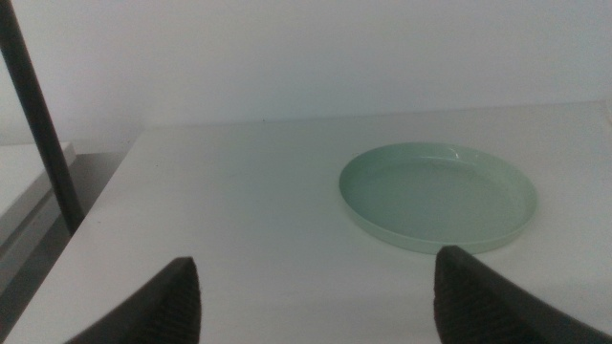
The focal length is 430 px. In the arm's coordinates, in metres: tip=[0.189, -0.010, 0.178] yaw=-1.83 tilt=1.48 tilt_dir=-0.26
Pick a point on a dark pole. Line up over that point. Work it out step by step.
Dark pole: at (15, 55)
Where the gripper would land: below the picture
Offset right in the picture ~ -0.234 m
Offset up in the picture ~ 0.261 m
Picture right, in the arm's axes = (cos(yaw), sin(yaw)) = (cos(-1.83), sin(-1.83)) = (-0.256, -0.967)
Picture up, in the arm's axes = (-sin(yaw), cos(yaw)) = (0.967, -0.256)
Move = offset right * picture right + offset up * picture up = -0.234 * (-0.256, -0.967) + 0.261 * (0.967, -0.256) = (0.312, 0.159) m
New position = tip + move = (0.189, -0.010) + (0.312, 0.159) = (0.501, 0.149) m
Distance to move = sqrt(0.312**2 + 0.159**2) = 0.350 m
Already lined up (within 0.02 m)? 0.350 >= 0.02, so no
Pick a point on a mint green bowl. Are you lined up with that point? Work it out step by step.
Mint green bowl: at (434, 195)
Where the gripper would land: below the picture
Offset right in the picture ~ 0.124 m
Offset up in the picture ~ 0.283 m
Picture right, in the arm's axes = (cos(yaw), sin(yaw)) = (cos(-1.83), sin(-1.83)) = (-0.256, -0.967)
Picture up, in the arm's axes = (-sin(yaw), cos(yaw)) = (0.967, -0.256)
Move = offset right * picture right + offset up * picture up = 0.124 * (-0.256, -0.967) + 0.283 * (0.967, -0.256) = (0.242, -0.192) m
New position = tip + move = (0.189, -0.010) + (0.242, -0.192) = (0.431, -0.202) m
Distance to move = sqrt(0.242**2 + (-0.192)**2) = 0.309 m
Lined up (within 0.02 m)? 0.309 >= 0.02, so no
